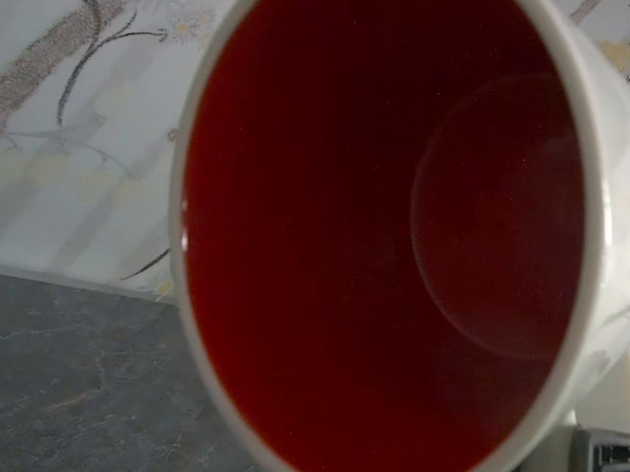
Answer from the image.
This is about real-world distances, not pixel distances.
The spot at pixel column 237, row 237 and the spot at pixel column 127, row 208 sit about seventy-two centimetres from each other.
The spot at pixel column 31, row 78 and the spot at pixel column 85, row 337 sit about twenty-six centimetres from each other.
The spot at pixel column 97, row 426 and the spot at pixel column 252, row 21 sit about fifty-seven centimetres from each other.
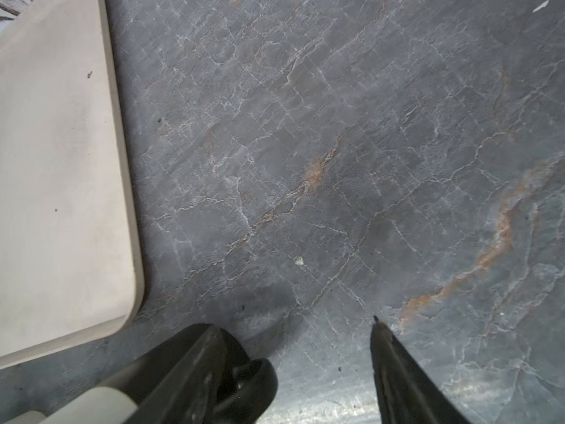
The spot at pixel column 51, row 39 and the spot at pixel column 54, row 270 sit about twenty-six centimetres from each other.
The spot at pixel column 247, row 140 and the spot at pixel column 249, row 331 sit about fourteen centimetres from each other.
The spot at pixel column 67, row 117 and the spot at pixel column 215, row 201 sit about twenty-two centimetres from each other.
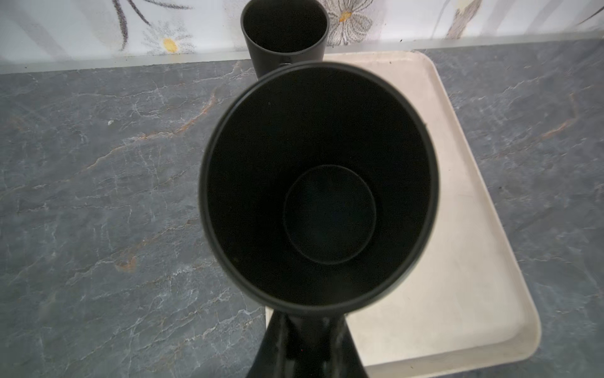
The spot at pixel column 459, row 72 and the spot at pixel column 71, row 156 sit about fifty-six centimetres from each other.
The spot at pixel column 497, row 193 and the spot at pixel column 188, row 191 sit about thirty-nine centimetres from each other.
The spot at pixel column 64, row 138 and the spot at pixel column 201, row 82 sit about eighteen centimetres from each other.
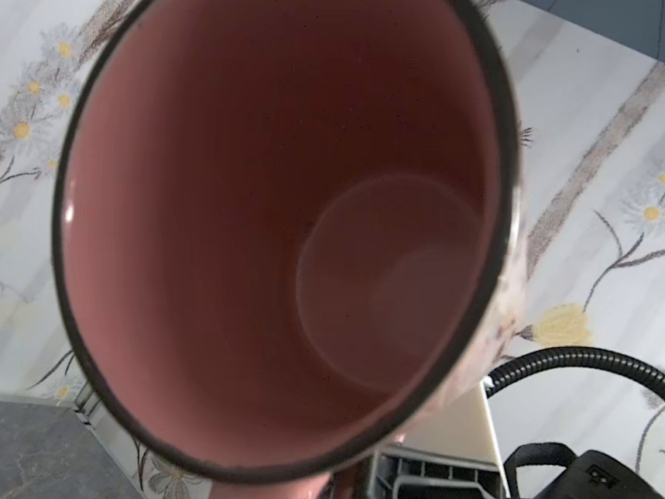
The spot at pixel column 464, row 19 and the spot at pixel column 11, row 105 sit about sixty-three centimetres from each other.
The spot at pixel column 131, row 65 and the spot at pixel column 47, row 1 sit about fifty-seven centimetres from each other.
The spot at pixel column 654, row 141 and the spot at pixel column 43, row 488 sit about ninety-two centimetres from each other.
